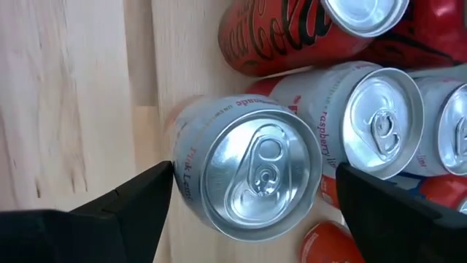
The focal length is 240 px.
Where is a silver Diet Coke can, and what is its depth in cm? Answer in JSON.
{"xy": [355, 99], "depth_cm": 10.5}
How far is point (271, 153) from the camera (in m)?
0.094
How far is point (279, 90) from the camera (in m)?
0.151
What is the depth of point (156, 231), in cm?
8.8
